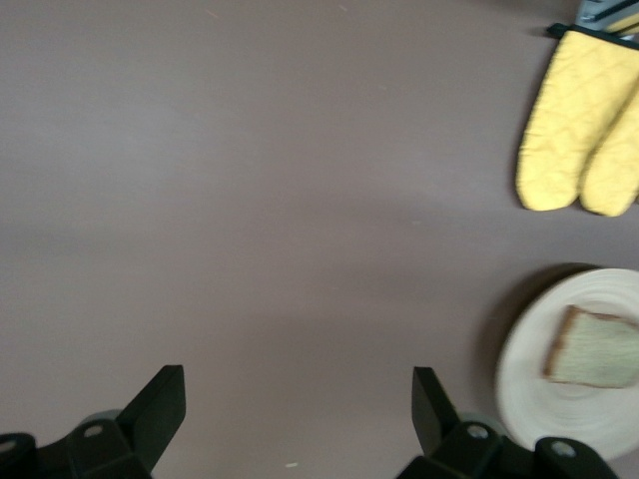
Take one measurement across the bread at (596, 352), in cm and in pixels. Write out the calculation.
Actual size ≈ 11.4 cm
Edges: (588, 385), (606, 314)
Size in the image = √((606 - 588)² + (385 - 314)²) = 73 px
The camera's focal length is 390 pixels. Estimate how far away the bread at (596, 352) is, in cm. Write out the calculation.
Distance from the camera = focal length · actual size / size in the image = 390 · 11.4 / 73 = 60.9 cm
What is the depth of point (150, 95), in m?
0.45
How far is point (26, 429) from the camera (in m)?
0.50
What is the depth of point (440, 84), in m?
0.49
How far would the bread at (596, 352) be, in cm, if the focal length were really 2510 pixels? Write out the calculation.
Distance from the camera = focal length · actual size / size in the image = 2510 · 11.4 / 73 = 392.0 cm
